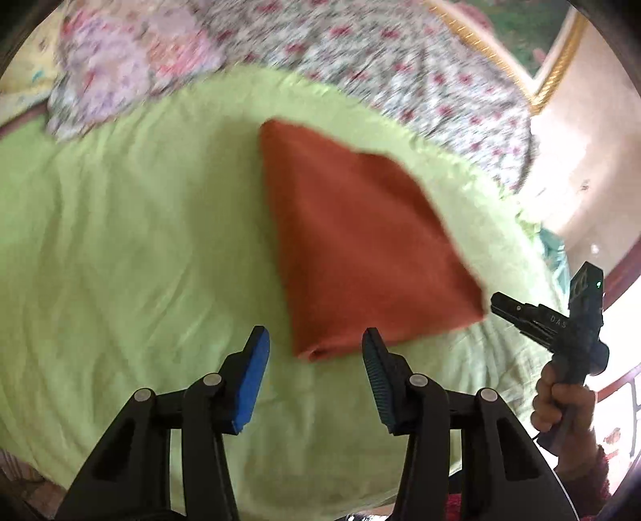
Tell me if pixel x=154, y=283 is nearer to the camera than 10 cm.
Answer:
Nope.
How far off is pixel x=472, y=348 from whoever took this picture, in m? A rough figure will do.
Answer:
0.25 m.
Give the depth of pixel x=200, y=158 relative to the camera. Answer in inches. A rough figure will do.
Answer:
10 in.
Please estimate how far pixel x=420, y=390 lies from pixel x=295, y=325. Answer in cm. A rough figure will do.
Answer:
10 cm.
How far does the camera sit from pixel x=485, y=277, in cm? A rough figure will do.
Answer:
36 cm.
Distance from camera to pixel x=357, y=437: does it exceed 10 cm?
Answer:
Yep.
